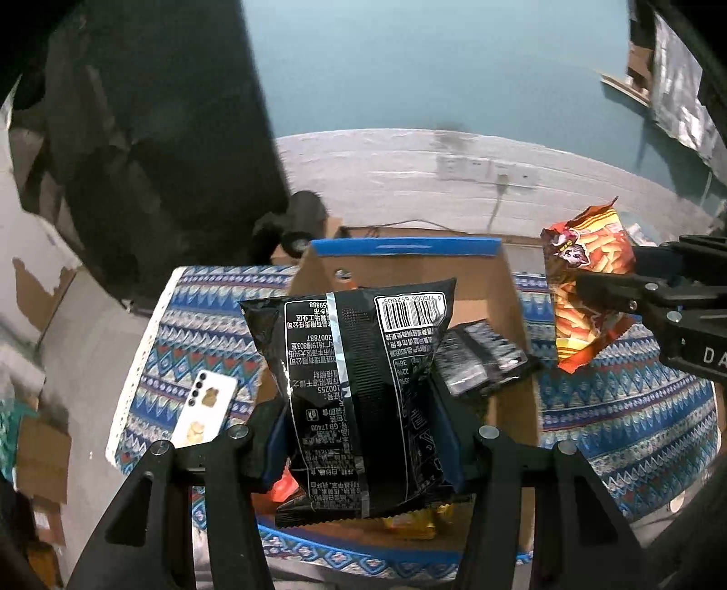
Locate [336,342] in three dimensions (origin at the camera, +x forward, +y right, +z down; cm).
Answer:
(10.0, -0.9, 1.3)

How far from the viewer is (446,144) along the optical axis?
703mm

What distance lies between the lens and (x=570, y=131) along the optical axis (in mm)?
547

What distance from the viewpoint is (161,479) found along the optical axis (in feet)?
0.156

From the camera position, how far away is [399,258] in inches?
12.80

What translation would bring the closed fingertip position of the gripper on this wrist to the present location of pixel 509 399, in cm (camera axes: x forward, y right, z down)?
(10.4, 14.4, 5.6)

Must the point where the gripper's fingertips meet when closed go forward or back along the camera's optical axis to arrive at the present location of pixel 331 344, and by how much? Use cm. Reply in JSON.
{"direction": "back", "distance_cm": 3.0}

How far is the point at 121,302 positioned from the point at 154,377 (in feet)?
2.810

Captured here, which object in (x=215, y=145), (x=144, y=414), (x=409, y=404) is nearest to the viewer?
(x=409, y=404)

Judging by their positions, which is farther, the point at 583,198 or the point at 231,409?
the point at 583,198

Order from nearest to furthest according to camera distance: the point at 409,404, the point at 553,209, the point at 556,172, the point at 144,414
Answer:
the point at 409,404, the point at 144,414, the point at 556,172, the point at 553,209

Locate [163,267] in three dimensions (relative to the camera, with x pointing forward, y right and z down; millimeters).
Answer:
(510, -448, -86)

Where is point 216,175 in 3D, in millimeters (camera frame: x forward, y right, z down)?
(529, -335, -301)

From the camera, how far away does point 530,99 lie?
0.512 m

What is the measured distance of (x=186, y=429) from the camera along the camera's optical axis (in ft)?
0.987

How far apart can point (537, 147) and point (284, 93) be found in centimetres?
77.9

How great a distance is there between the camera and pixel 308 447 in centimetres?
8.7

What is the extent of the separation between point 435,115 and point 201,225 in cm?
67.7

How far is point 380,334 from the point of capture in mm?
104

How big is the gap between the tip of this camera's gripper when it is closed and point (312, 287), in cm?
21.7

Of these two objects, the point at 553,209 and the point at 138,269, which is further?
the point at 553,209

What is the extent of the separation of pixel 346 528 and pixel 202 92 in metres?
0.776

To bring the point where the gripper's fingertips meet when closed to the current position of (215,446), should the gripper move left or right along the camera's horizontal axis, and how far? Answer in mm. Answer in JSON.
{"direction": "left", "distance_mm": 42}

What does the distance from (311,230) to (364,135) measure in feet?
1.103

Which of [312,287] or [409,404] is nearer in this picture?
[409,404]

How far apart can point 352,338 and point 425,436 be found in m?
0.046

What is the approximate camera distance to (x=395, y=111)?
0.644 meters
